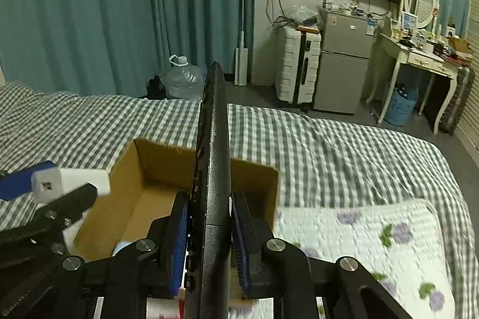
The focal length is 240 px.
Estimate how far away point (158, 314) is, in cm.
25.8
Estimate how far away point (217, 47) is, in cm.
217.6
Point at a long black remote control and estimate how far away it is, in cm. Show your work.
Location: (210, 186)
Edge pixels: (188, 208), (230, 209)
Span in pixels = √((230 - 188)² + (209 - 208)²) = 42 px
Real span ≈ 1.9 cm
Distance = focal length × real span / span in pixels = 240 × 1.9 / 42 = 10.9 cm
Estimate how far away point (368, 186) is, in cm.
38.3
